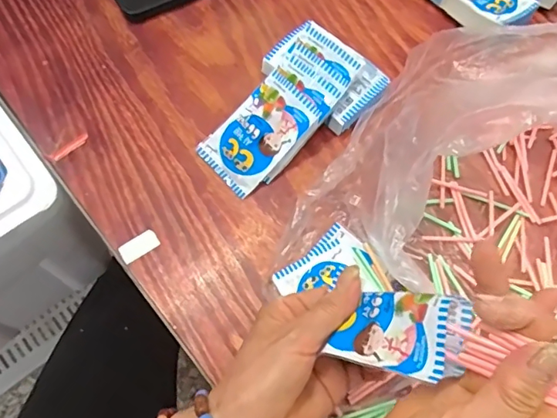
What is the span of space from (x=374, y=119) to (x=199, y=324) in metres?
0.231

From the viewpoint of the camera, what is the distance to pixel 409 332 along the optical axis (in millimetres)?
265

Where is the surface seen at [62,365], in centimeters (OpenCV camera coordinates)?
(-23.9, 17.3, 54.1)

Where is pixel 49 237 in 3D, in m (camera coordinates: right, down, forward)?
(-0.218, 0.027, 0.466)

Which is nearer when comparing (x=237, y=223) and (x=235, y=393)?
(x=235, y=393)

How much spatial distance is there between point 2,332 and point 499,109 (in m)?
0.550

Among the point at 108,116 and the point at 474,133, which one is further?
the point at 108,116

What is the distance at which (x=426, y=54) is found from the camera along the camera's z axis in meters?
0.402

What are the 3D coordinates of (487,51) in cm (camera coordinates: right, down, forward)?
(17.0, -12.9, 39.9)

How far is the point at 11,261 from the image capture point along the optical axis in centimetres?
45.2

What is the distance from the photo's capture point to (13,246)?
43.0 cm

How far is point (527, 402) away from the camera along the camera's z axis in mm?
207

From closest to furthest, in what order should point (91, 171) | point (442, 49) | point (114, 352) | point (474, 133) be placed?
point (474, 133) → point (442, 49) → point (91, 171) → point (114, 352)

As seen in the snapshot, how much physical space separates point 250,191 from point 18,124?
226 mm

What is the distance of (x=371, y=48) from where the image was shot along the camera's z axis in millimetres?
510

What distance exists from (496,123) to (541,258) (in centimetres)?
14.6

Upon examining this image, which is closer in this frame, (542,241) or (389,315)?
(389,315)

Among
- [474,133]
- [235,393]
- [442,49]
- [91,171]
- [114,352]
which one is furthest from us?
[114,352]

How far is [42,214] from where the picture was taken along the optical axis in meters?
0.425

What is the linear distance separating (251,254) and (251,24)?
252mm

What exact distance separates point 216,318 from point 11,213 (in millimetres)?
196

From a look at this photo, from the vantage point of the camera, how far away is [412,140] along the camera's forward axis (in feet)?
1.178

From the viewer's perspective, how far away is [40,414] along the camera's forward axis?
518 mm
